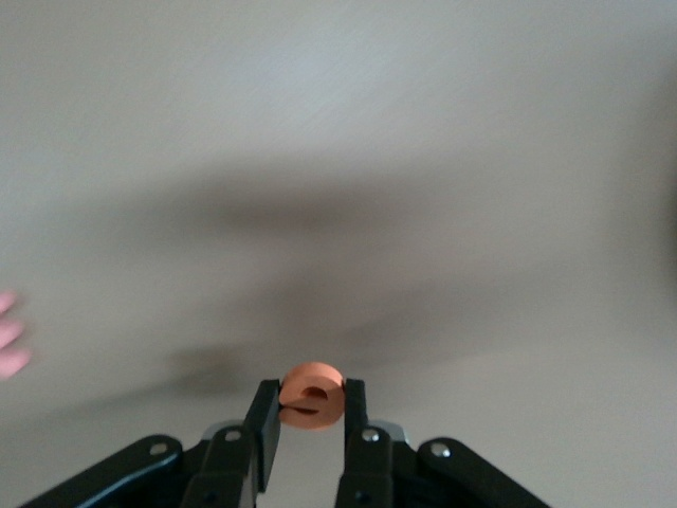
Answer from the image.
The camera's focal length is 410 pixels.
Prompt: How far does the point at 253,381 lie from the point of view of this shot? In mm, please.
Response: Roughly 196 mm from the viewpoint.

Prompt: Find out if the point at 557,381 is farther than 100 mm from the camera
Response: Yes

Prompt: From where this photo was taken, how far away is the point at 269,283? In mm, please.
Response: The camera is 185 mm from the point at 269,283.

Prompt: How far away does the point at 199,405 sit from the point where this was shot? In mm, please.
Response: Looks like 197 mm.

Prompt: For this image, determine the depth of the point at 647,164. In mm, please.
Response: That's 183 mm.

